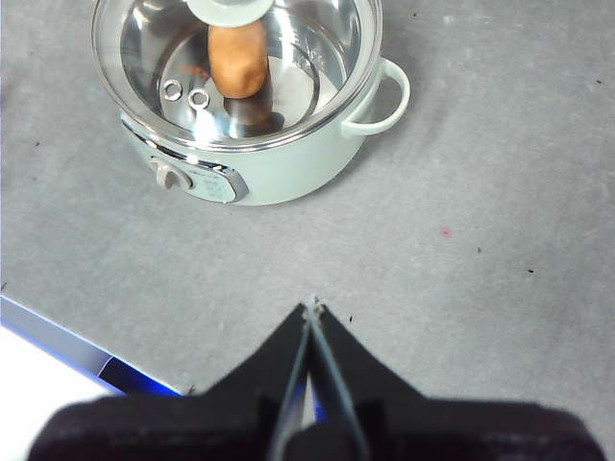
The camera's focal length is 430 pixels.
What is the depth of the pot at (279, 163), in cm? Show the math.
True span ≈ 23.4 cm
Opposite edges: (116, 103), (408, 103)
Span in pixels = 408 − 116 = 292 px
Depth = focal length × true span ÷ span in pixels = 430 × 23.4 ÷ 292 = 34.5 cm
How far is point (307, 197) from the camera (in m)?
0.461
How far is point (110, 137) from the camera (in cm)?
48.2
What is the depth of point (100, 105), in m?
0.494
